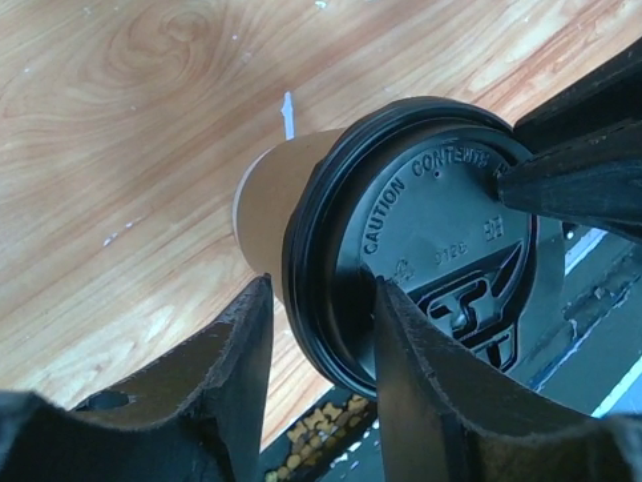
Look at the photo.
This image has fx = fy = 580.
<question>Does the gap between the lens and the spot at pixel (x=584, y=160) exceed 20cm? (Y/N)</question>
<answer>N.</answer>
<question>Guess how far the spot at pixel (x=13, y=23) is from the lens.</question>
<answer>The spot at pixel (x=13, y=23) has a depth from the camera of 19cm.</answer>
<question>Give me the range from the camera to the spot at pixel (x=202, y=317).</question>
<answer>The camera is separated from the spot at pixel (x=202, y=317) by 24cm.</answer>
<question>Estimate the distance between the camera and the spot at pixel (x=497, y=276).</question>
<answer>Seen from the camera, the spot at pixel (x=497, y=276) lies at a depth of 17cm.</answer>
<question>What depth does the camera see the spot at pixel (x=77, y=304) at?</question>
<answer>From the viewpoint of this photo, the spot at pixel (x=77, y=304) is 21cm away.</answer>
